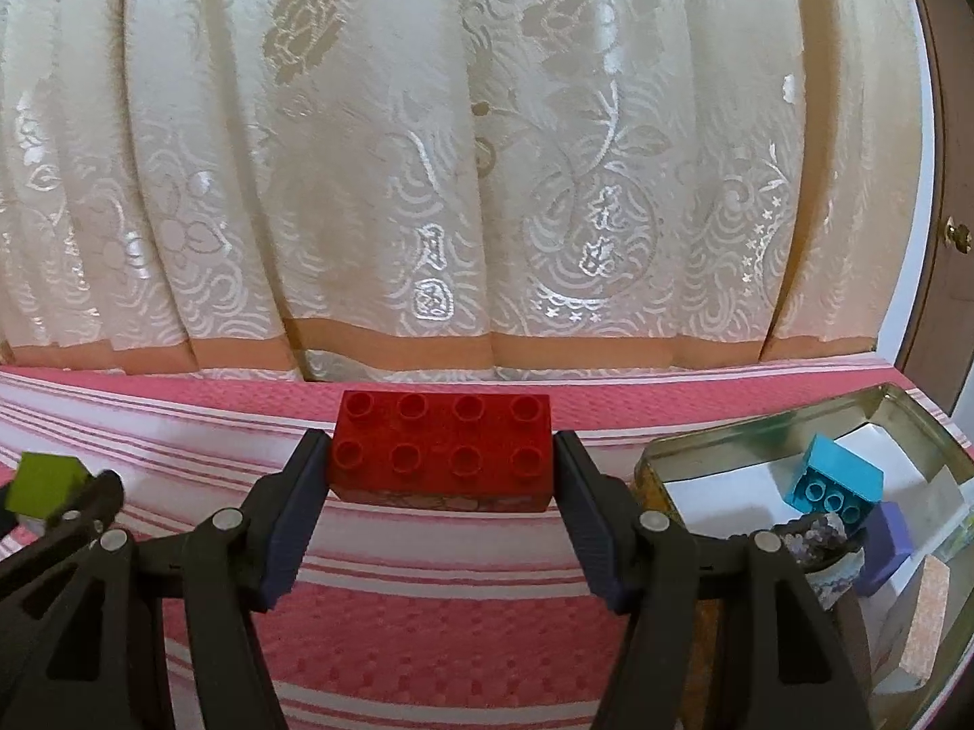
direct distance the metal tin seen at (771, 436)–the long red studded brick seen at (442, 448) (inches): 8.7
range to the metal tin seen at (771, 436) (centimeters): 18.8
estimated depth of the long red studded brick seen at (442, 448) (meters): 0.106
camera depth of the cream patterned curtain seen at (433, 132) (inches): 8.8
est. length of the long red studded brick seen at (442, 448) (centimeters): 5.8
